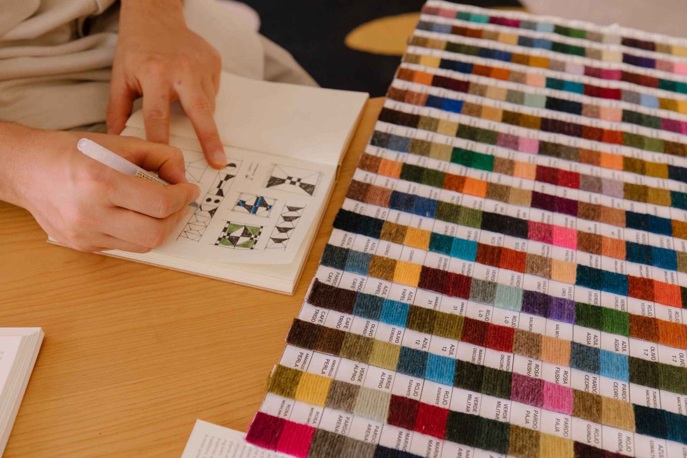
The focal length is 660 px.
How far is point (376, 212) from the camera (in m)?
0.675
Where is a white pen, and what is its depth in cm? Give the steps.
Location: (116, 161)
Endpoints: (76, 144), (197, 204)
Size in pixels = √((197 - 76)² + (204 - 144)²) = 135 px
Real size ≈ 11.9 cm
Depth = focal length × real size / size in pixels = 660 × 11.9 / 135 = 58.2 cm
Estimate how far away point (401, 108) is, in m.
0.773
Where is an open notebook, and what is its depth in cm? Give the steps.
Location: (257, 180)
Endpoints: (202, 273), (315, 89)
Size in pixels = √((315 - 202)² + (273 - 89)²) = 216 px
Real size ≈ 22.1 cm
Depth = focal length × real size / size in pixels = 660 × 22.1 / 216 = 67.5 cm
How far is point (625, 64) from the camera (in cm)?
83.7
